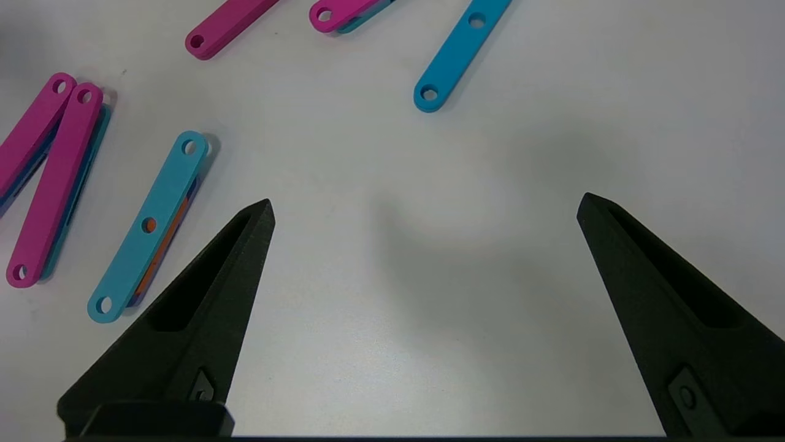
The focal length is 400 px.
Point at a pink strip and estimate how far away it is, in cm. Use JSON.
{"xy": [80, 117], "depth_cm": 24.2}
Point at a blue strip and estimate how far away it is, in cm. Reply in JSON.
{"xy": [456, 54], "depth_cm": 22.2}
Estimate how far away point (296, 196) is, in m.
0.229
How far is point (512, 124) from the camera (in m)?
0.219
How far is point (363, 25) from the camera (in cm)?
24.1
